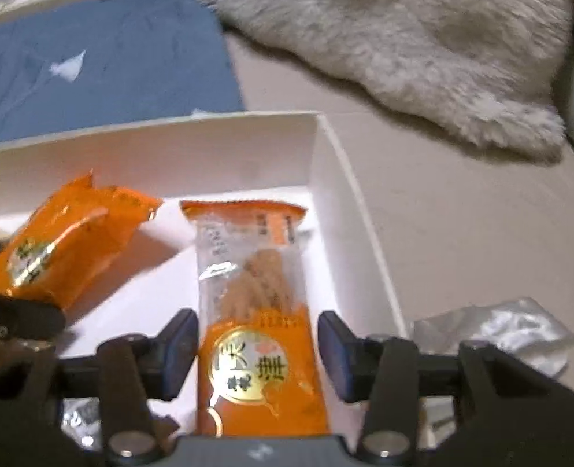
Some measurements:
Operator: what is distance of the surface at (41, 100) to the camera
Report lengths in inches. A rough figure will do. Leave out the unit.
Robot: 11
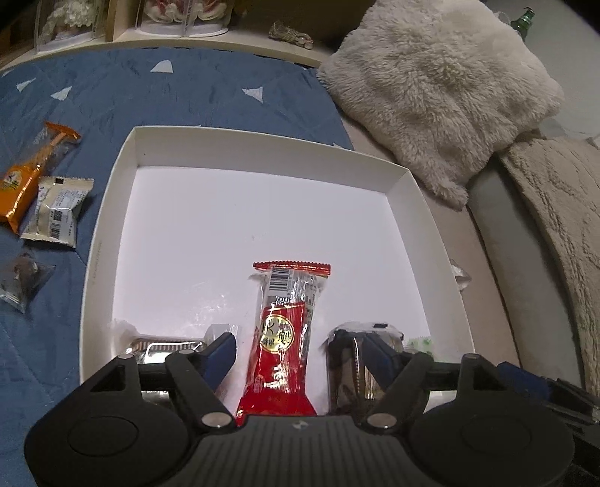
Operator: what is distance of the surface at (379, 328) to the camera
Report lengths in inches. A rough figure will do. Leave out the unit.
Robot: 9
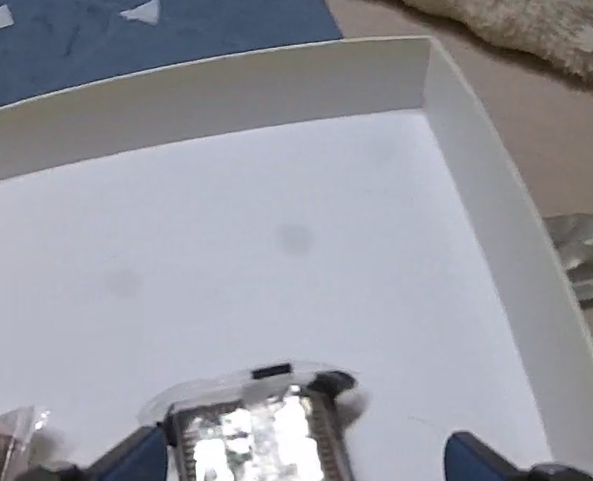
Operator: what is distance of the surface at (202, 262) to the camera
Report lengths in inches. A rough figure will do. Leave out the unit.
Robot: 11
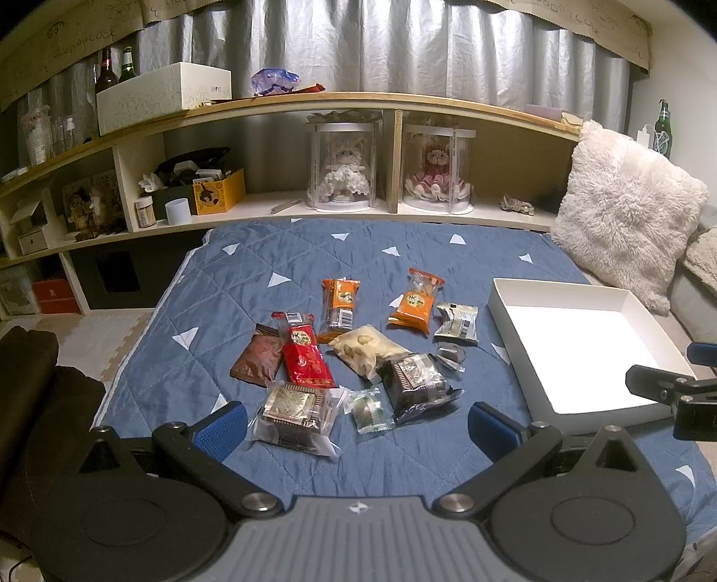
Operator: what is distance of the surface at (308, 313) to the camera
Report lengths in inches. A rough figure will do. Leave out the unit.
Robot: 19
